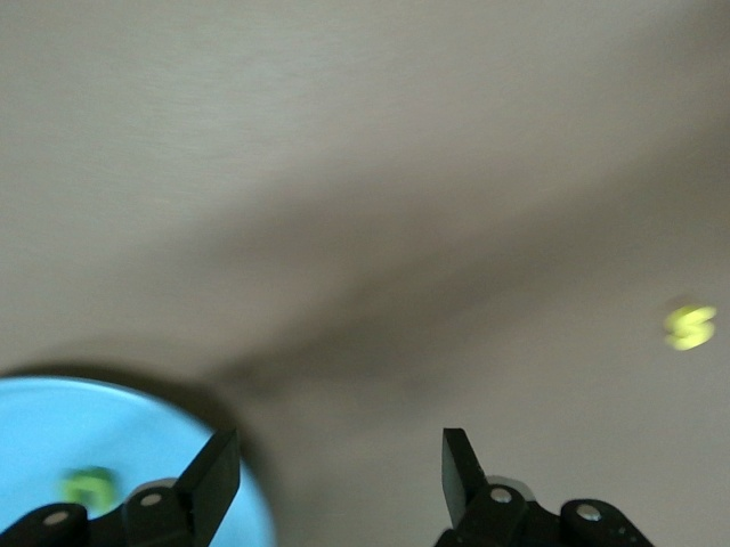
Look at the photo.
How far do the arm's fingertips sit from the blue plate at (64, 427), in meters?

0.146 m

